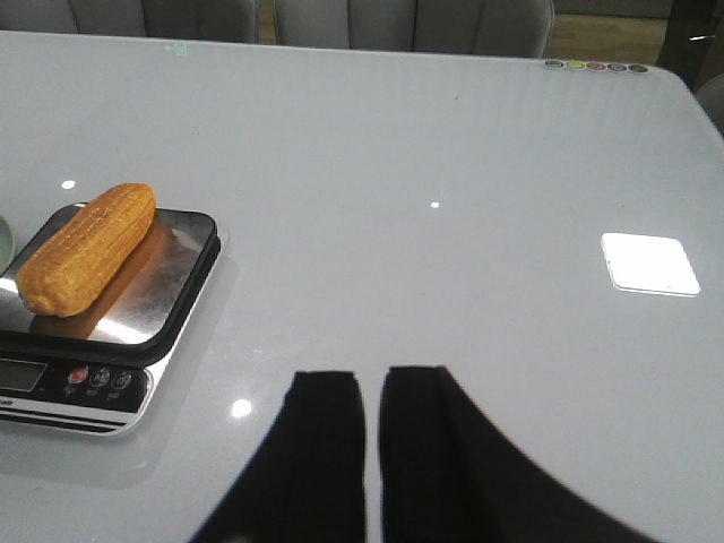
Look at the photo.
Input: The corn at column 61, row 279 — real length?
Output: 12.8 cm
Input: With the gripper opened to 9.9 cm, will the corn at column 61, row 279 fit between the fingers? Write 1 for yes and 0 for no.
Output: 1
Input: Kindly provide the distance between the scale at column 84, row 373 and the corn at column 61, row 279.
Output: 6.2 cm
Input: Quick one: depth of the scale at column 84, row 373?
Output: 36.4 cm
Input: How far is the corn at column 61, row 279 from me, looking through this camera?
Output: 35.8 cm
